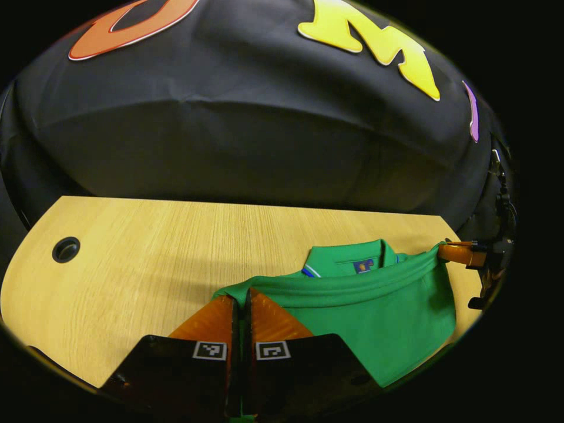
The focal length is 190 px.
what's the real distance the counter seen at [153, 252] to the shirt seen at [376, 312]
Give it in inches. ~11.1 inches
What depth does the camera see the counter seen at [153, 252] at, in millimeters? ~182 millimeters
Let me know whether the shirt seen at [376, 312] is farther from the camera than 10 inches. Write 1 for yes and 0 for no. 0
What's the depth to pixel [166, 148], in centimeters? ~22.3 centimeters
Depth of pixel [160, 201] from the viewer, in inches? ~10.5 inches
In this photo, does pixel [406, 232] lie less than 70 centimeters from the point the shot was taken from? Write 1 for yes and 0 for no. 1
